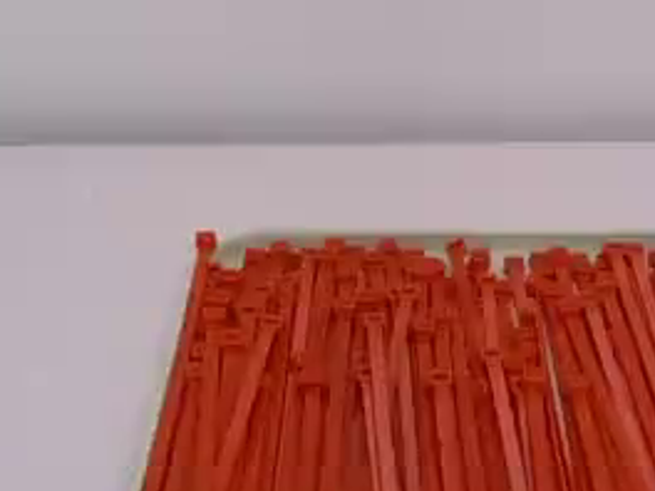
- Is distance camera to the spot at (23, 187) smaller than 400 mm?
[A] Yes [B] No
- [B]
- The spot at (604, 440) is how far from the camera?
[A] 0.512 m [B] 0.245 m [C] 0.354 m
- [C]
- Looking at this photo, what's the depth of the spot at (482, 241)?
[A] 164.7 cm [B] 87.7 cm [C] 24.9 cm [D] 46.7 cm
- [D]
